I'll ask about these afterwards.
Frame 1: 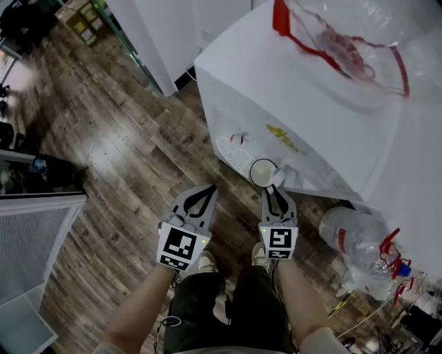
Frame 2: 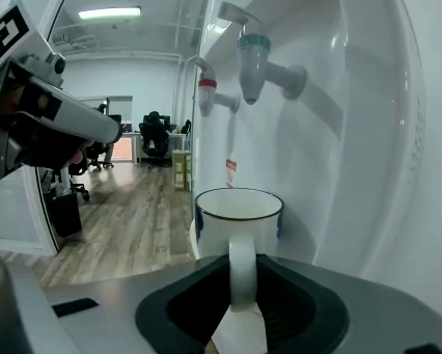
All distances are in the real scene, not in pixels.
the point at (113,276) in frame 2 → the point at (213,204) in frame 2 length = 0.84 m
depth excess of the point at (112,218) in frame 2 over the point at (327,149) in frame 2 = 1.08 m
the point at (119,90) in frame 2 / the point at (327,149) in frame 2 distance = 4.96 m
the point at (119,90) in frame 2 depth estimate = 3.54 m
